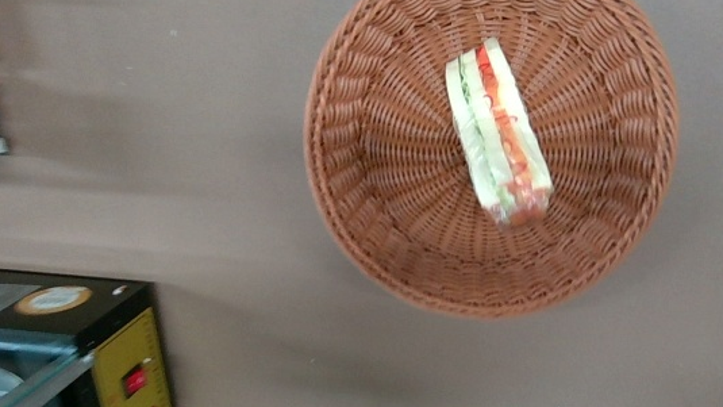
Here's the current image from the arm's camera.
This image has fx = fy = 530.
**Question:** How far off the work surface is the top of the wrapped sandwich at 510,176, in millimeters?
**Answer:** approximately 132mm

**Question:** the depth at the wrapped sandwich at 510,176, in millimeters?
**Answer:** approximately 352mm

